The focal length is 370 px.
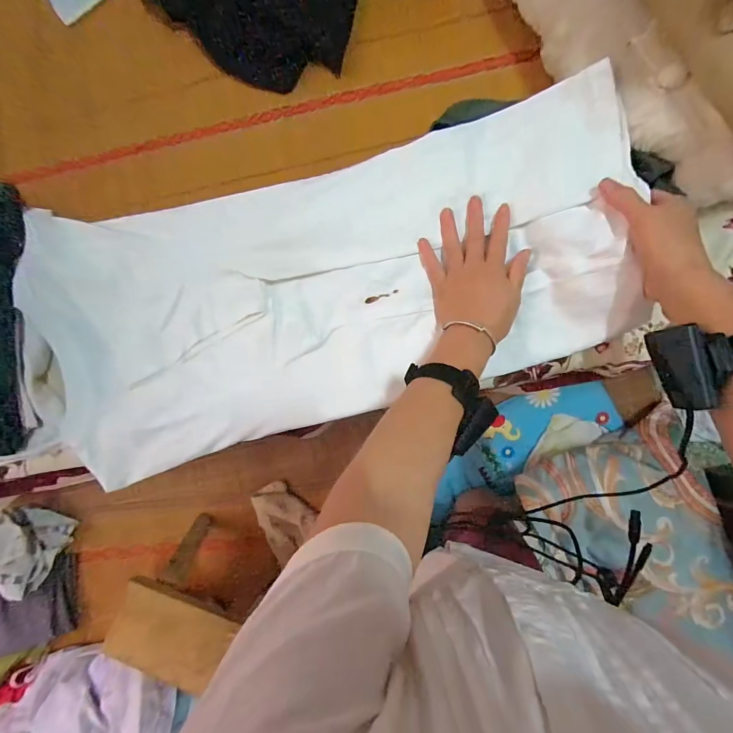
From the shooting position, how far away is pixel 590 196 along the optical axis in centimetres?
39.9

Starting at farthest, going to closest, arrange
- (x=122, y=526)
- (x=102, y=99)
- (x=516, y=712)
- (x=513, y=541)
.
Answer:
(x=122, y=526), (x=513, y=541), (x=102, y=99), (x=516, y=712)

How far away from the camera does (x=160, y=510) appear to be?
92.0cm

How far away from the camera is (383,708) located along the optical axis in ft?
0.536

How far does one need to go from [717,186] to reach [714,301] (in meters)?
0.172

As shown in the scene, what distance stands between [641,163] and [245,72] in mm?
493

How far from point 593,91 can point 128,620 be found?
1035 mm

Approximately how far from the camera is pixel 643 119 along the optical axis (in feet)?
1.259

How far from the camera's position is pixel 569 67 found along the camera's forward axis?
1.396 ft

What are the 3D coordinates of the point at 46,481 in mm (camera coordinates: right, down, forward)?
(-592, 214, 703)

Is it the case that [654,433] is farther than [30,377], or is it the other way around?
[654,433]

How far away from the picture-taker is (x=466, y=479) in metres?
0.831

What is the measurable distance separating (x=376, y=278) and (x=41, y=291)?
390mm

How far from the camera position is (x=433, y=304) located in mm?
458

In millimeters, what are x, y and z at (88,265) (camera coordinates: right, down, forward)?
(-326, -119, 446)

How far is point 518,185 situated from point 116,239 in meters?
0.470

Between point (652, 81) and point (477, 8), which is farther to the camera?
point (477, 8)

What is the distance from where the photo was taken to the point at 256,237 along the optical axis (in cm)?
47.1

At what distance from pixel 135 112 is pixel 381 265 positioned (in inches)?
17.17

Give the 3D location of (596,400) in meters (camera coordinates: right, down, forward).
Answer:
(0.526, 0.078, 0.839)

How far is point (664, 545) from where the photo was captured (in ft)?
2.225

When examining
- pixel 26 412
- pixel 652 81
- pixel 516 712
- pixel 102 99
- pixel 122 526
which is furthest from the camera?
pixel 122 526

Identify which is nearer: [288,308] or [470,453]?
[288,308]
